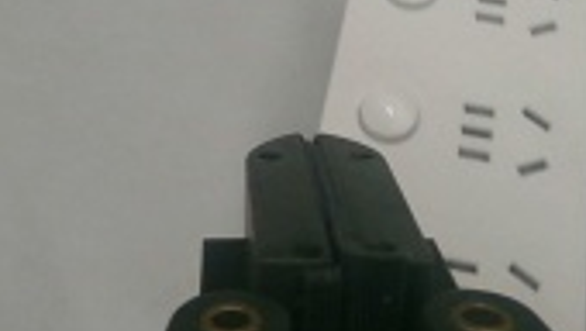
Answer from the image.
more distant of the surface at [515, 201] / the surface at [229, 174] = surface at [229, 174]
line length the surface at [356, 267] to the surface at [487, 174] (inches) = 4.6
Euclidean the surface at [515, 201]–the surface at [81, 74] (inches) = 5.3
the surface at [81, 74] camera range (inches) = 9.1
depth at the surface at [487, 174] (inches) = 7.3
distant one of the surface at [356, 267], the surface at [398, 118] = surface at [398, 118]
